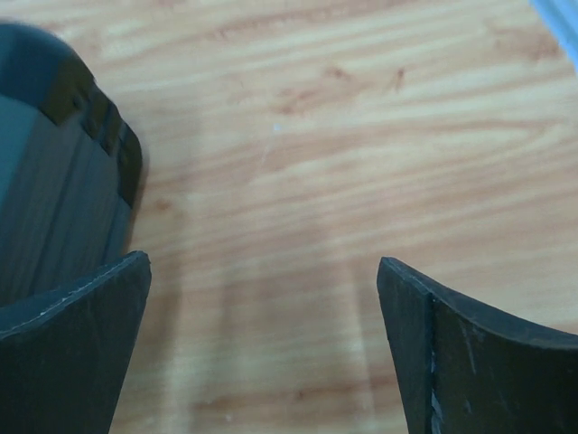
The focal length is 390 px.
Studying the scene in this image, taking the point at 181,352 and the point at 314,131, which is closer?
the point at 181,352

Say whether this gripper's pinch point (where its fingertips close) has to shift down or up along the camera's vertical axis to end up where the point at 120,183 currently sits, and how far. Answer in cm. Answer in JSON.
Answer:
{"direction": "up", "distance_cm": 3.5}

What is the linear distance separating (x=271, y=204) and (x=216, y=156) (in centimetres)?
4.9

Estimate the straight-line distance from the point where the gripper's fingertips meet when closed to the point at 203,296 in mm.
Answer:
64

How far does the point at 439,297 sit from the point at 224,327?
0.121 metres

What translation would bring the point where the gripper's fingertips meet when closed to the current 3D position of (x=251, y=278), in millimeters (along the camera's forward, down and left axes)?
(51, 14, 9)

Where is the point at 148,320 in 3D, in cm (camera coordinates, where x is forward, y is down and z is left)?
(19.6, 5.3, 7.2)

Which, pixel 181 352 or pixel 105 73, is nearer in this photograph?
pixel 181 352

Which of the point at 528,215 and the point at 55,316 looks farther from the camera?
the point at 528,215

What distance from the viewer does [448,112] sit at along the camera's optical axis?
9.22 inches

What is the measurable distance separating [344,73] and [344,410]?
0.651 feet

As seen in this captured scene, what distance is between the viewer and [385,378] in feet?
0.574

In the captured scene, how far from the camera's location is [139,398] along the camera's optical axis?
0.180m

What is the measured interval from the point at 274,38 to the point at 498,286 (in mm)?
215

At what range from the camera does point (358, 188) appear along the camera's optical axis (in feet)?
0.713

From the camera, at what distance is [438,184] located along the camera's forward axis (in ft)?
0.702

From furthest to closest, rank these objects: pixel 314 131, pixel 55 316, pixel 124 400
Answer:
pixel 314 131 → pixel 124 400 → pixel 55 316

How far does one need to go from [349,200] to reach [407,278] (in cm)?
10.4

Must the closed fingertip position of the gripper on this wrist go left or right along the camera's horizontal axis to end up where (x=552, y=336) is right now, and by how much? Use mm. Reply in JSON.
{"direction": "right", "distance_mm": 60}

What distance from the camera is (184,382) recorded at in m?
0.181

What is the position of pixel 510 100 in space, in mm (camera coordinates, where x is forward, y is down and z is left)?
(234, -70, -133)

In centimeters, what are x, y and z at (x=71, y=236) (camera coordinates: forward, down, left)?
(16.4, 0.8, 9.4)

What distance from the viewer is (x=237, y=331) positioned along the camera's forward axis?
190 millimetres

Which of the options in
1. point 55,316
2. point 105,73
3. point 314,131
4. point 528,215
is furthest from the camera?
point 105,73

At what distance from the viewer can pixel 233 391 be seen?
0.178 m

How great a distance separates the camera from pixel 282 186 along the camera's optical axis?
0.223 meters

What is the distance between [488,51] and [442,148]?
85 mm
